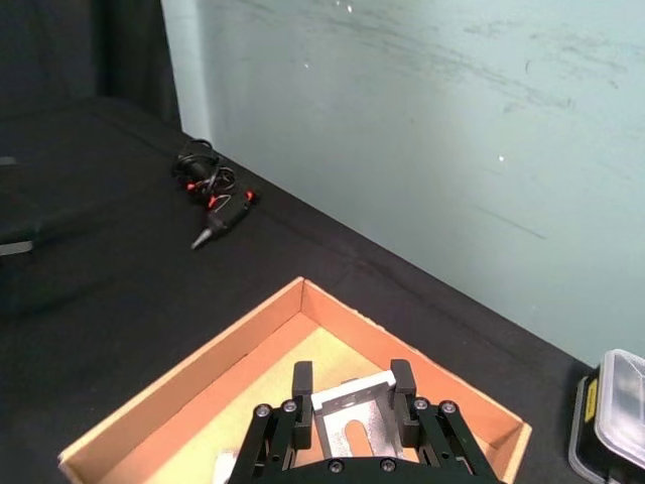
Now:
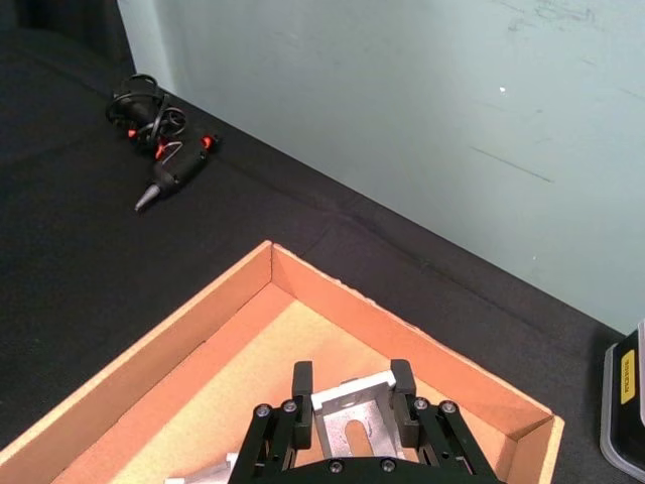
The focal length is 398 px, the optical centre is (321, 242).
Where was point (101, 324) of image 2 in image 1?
[165, 336]
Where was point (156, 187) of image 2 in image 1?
[209, 230]
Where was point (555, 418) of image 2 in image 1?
[524, 425]
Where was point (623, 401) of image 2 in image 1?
[586, 420]
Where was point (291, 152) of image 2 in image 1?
[314, 204]
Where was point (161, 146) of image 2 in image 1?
[213, 198]
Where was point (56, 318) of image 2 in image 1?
[132, 329]
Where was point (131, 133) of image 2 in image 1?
[190, 186]
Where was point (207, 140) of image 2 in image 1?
[249, 194]
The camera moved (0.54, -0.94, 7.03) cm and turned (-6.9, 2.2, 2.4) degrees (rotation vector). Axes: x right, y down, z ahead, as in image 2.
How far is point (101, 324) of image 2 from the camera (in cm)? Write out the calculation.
In image 1: (165, 336)
Lens distortion: small
Corrected for the turn = (165, 336) rotated by (6.9, -2.2, -2.4) degrees = (154, 294)
Shift in x = 154 − 101 = 53 px
Pixels from centre = 154 − 321 = -167 px
Depth = (focal length × move right − pixels from centre × move ahead) ÷ shift = (398 × 0.54 − (-167) × 7.03) ÷ 53 = (214.92 − (-1174.01)) ÷ 53 = 1388.93 ÷ 53 = 26.2 cm
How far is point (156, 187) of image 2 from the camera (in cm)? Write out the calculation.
In image 1: (209, 230)
Lens distortion: small
Corrected for the turn = (209, 230) rotated by (6.9, -2.2, -2.4) degrees = (190, 186)
Shift in x = 190 − 156 = 34 px
Pixels from centre = 190 − 321 = -131 px
Depth = (focal length × move right − pixels from centre × move ahead) ÷ shift = (398 × 0.54 − (-131) × 7.03) ÷ 34 = (214.92 − (-920.93)) ÷ 34 = 1135.85 ÷ 34 = 33.4 cm
